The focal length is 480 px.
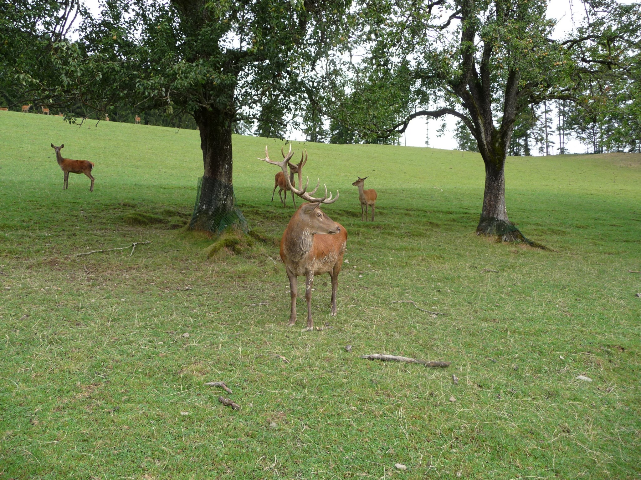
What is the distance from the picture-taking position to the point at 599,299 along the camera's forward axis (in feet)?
27.6

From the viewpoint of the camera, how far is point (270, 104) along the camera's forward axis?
11.4m

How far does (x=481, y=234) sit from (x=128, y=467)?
43.6 feet

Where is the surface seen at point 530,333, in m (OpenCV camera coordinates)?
(2.85, 1.28, 6.56)

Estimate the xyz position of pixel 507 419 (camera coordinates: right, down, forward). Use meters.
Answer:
(1.66, 1.61, 4.30)

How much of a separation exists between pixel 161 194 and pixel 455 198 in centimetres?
1522

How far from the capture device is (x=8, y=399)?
14.1 ft

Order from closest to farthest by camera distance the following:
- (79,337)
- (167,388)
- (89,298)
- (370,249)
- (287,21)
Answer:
(167,388) → (79,337) → (89,298) → (287,21) → (370,249)

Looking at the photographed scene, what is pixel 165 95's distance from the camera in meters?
9.20

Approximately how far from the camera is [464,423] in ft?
13.9

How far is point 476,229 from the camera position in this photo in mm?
15492

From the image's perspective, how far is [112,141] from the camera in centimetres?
3562

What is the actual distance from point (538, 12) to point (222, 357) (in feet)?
39.5

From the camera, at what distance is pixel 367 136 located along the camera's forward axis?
12984 millimetres

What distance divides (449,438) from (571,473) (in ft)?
3.00

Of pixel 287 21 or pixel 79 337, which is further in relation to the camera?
pixel 287 21

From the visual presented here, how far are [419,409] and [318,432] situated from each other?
102 centimetres

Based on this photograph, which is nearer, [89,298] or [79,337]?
[79,337]

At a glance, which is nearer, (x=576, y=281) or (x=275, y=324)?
(x=275, y=324)

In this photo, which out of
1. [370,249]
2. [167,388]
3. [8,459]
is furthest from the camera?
[370,249]

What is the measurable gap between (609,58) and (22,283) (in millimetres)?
15736

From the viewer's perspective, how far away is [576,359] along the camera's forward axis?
574 centimetres

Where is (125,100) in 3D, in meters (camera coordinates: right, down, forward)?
(-4.21, -3.02, 10.42)
